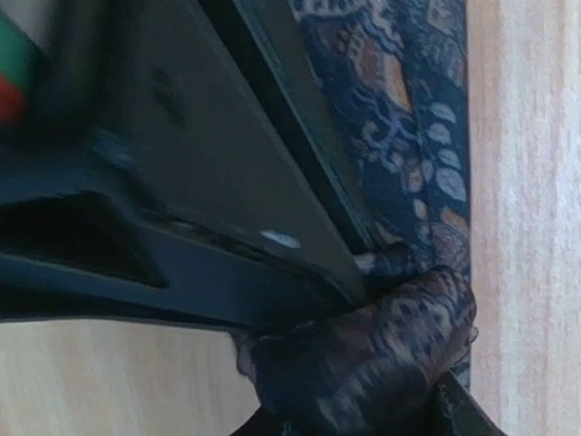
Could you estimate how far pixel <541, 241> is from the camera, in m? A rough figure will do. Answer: 0.15 meters
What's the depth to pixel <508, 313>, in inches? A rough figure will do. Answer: 6 inches
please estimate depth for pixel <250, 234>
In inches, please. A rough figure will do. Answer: 3 inches
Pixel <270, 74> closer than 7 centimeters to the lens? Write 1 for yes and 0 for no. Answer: 0
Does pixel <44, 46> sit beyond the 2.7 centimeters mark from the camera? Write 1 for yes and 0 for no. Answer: 1
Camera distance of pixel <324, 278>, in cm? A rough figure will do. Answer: 11 centimeters
